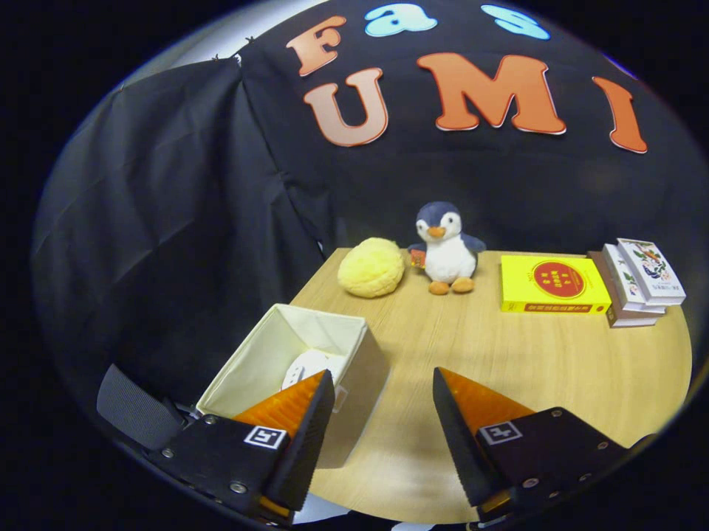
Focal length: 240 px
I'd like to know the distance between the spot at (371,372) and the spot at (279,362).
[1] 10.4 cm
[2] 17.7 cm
[2] 17.7 cm
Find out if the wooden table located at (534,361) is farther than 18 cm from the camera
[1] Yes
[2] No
[1] Yes
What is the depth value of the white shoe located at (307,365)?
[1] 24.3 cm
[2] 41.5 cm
[2] 41.5 cm
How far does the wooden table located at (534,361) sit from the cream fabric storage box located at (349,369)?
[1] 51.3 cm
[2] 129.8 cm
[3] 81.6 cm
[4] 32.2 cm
[4] 32.2 cm
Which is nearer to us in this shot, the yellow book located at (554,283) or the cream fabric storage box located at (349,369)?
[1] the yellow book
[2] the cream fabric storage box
[2] the cream fabric storage box
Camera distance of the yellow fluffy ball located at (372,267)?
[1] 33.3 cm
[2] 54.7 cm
[2] 54.7 cm
